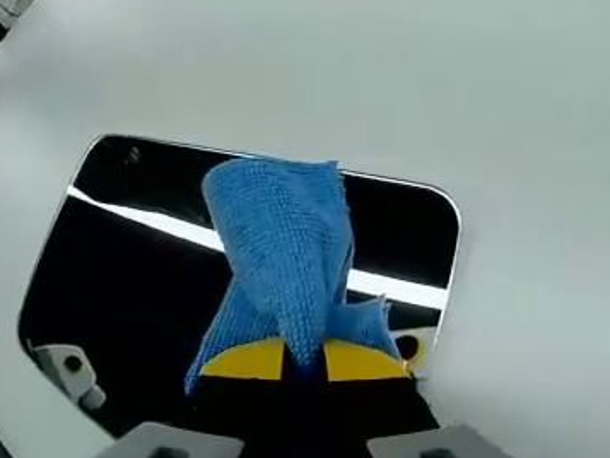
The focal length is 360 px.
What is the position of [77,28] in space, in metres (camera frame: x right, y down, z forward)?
(-0.266, -0.227, 0.309)

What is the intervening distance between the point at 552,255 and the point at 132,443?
0.158m

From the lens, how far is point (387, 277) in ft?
0.453

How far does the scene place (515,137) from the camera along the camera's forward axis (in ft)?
0.482

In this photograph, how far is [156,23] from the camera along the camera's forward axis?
255 mm

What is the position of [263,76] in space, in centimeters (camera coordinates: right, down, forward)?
(-2.4, -9.0, 19.7)

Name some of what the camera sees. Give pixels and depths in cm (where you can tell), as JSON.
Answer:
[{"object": "table", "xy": [540, 55], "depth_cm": 15.6}, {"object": "blue cleaning cloth", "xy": [282, 252], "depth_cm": 11.2}, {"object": "dark rectangular mirror", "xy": [137, 277]}]

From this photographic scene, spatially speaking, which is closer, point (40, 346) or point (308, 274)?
point (308, 274)

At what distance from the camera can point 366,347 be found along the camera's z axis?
10.5 centimetres

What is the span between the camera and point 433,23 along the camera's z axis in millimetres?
180

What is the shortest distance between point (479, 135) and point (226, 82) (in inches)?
5.84

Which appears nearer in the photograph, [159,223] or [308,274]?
[308,274]

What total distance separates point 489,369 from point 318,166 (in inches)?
4.14

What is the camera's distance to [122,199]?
0.189m

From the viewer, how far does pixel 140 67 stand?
9.29 inches

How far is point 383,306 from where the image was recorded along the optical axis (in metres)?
0.130

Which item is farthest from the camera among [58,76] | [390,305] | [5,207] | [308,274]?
[58,76]

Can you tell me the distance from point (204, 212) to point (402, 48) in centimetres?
14.1
